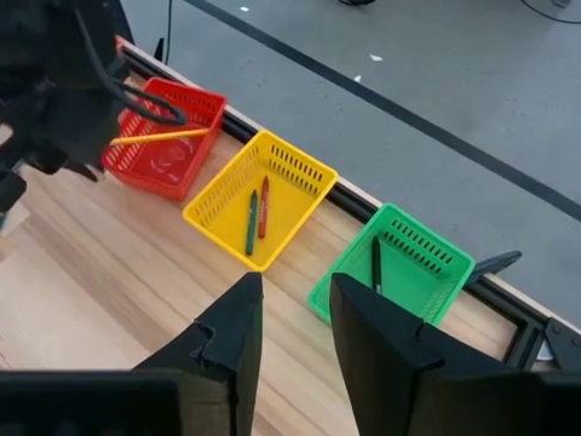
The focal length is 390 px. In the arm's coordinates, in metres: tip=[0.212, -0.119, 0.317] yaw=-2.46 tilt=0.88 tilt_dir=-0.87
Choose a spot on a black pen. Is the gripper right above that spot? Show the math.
Black pen: at (375, 244)
Spot straight below the gripper: (280, 400)
Error right in the picture: about 0.117 m
Error up in the picture: about 0.171 m
Picture right, in the arm's axes = (cos(yaw), sin(yaw)) = (cos(-2.46), sin(-2.46)) = (-0.777, -0.630)
Picture up, in the arm's axes = (-sin(yaw), cos(yaw)) = (0.630, -0.777)
Move = error right * picture right + error up * picture up = 0.117 * (-0.777, -0.630) + 0.171 * (0.630, -0.777) = (0.017, -0.207) m
Goal = tip + move = (0.212, -0.119) + (0.017, -0.207) = (0.229, -0.326) m
Length of the move = sqrt(0.017^2 + (-0.207)^2) = 0.208 m
Lined up (within 0.02 m)? 0.208 >= 0.02, so no
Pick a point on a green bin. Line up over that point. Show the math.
Green bin: at (426, 265)
Spot straight below the gripper: (280, 400)
Error right in the picture: about 0.172 m
Error up in the picture: about 0.142 m
Picture right, in the arm's axes = (cos(yaw), sin(yaw)) = (cos(-2.46), sin(-2.46)) = (-0.777, -0.630)
Picture up, in the arm's axes = (-sin(yaw), cos(yaw)) = (0.630, -0.777)
Move = error right * picture right + error up * picture up = 0.172 * (-0.777, -0.630) + 0.142 * (0.630, -0.777) = (-0.044, -0.219) m
Goal = tip + move = (0.212, -0.119) + (-0.044, -0.219) = (0.168, -0.338) m
Length of the move = sqrt((-0.044)^2 + (-0.219)^2) = 0.223 m
Lined up to begin with (within 0.02 m)? 0.223 >= 0.02, so no
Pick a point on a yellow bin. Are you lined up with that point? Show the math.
Yellow bin: at (303, 179)
Spot straight below the gripper: (280, 400)
Error right in the picture: about 0.033 m
Error up in the picture: about 0.253 m
Picture right, in the arm's axes = (cos(yaw), sin(yaw)) = (cos(-2.46), sin(-2.46)) = (-0.777, -0.630)
Picture up, in the arm's axes = (-sin(yaw), cos(yaw)) = (0.630, -0.777)
Move = error right * picture right + error up * picture up = 0.033 * (-0.777, -0.630) + 0.253 * (0.630, -0.777) = (0.134, -0.217) m
Goal = tip + move = (0.212, -0.119) + (0.134, -0.217) = (0.346, -0.336) m
Length of the move = sqrt(0.134^2 + (-0.217)^2) = 0.255 m
Lined up (within 0.02 m)? 0.255 >= 0.02, so no
